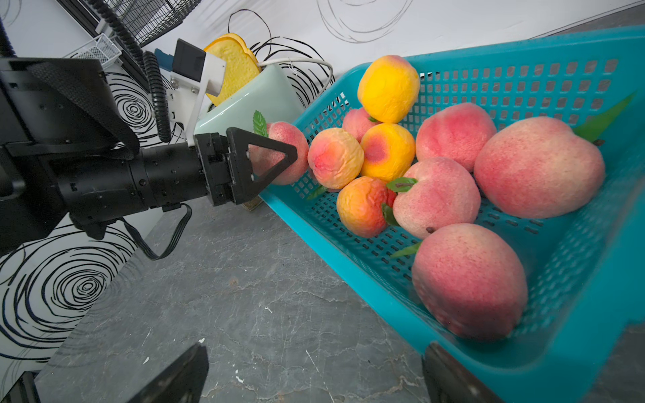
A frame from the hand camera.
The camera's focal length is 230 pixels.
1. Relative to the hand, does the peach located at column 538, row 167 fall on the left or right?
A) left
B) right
B
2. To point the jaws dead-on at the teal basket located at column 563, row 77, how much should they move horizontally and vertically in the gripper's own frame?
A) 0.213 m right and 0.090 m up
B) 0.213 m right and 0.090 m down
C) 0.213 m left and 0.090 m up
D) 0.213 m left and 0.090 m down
A
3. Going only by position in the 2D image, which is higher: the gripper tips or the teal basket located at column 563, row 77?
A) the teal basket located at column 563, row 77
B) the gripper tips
A
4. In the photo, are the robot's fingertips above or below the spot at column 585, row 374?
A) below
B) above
B
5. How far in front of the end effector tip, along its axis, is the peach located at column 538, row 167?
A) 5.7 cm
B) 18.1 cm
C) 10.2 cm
C
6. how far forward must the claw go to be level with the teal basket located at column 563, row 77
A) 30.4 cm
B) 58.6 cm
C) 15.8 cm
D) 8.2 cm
C
